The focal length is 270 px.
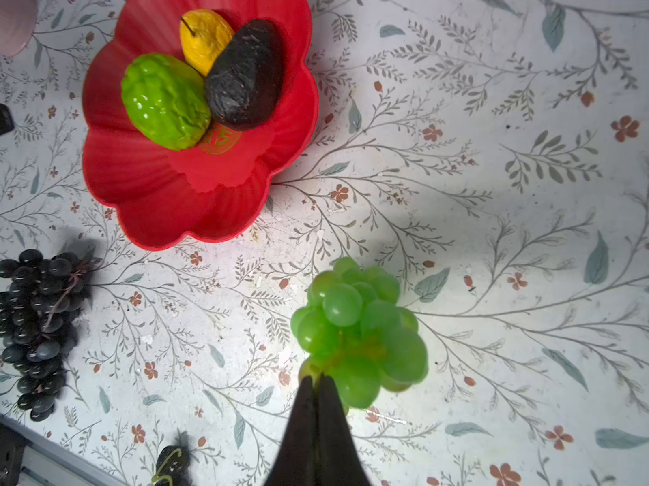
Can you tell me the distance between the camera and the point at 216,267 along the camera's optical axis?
27.7 cm

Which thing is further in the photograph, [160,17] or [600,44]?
[160,17]

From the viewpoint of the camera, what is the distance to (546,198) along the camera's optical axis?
0.681 feet

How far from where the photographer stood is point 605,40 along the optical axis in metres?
0.203

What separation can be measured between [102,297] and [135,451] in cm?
16.0

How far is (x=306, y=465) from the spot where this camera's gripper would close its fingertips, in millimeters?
35

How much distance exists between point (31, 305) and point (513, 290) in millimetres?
453

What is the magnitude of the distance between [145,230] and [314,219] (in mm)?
156

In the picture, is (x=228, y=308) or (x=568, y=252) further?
(x=228, y=308)

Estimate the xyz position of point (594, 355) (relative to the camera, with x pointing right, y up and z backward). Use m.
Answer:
(0.186, -0.073, -0.196)

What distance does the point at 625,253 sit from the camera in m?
0.194

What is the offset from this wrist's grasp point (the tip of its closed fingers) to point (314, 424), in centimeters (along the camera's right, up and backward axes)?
(0.1, 0.4, 2.3)

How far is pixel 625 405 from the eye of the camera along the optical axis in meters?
0.190

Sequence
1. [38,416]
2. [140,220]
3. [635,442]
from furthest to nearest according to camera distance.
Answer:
1. [38,416]
2. [140,220]
3. [635,442]

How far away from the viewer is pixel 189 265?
28.5cm

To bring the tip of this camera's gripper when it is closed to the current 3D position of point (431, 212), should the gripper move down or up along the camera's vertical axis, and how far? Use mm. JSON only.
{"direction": "up", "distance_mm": 73}

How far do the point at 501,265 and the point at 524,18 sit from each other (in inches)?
7.30

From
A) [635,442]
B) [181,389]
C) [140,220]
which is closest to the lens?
[635,442]

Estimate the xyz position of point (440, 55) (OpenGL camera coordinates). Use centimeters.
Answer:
(9.9, 15.0, -23.2)

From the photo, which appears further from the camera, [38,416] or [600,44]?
[38,416]

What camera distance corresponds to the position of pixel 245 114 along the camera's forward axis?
0.232 m

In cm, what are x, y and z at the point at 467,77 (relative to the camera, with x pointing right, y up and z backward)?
(11.8, 12.8, -22.6)

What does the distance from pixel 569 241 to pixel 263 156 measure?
25.8 centimetres

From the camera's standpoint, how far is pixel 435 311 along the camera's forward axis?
223 mm

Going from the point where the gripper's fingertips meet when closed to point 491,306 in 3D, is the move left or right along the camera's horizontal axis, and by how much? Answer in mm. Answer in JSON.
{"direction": "right", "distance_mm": 130}

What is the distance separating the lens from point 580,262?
0.200 m

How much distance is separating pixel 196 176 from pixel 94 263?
0.162 m
